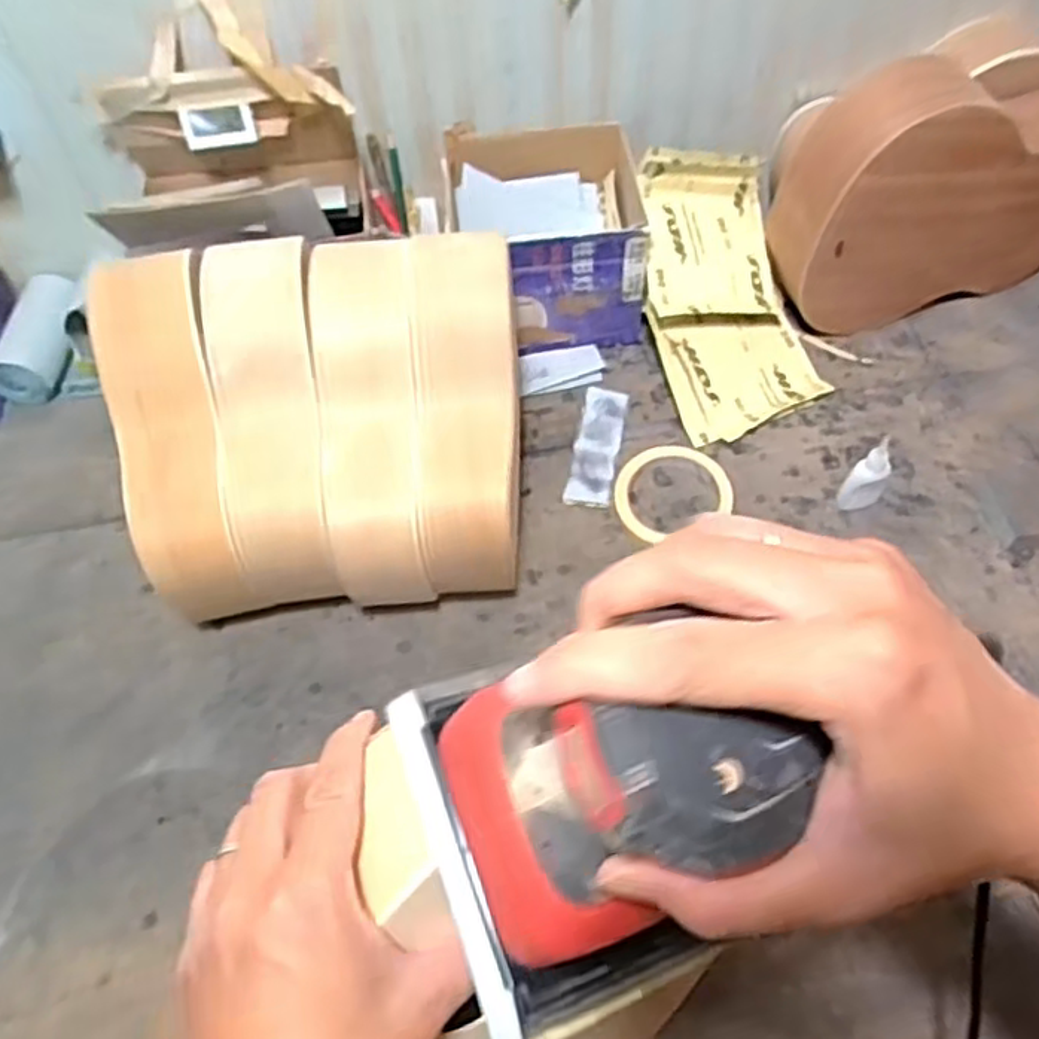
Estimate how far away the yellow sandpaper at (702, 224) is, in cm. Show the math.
Endpoints: (710, 152), (710, 317)
True size ~ 15.8 cm
Apparent size = 317 - 152 = 165 px
Focal length ~ 880 px
Distance from the camera = focal length * true size / apparent size = 880 * 15.8 / 165 = 84.3 cm
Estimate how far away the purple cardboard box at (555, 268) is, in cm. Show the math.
Endpoints: (545, 129), (545, 350)
True size ~ 21.2 cm
Apparent size = 350 - 129 = 221 px
Distance from the camera = focal length * true size / apparent size = 880 * 21.2 / 221 = 84.4 cm
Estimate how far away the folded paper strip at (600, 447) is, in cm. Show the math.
Endpoints: (609, 389), (585, 506)
True size ~ 10.9 cm
Apparent size = sqrt((609 - 585)**2 + (506 - 389)**2) = 119 px
Distance from the camera = focal length * true size / apparent size = 880 * 10.9 / 119 = 80.6 cm
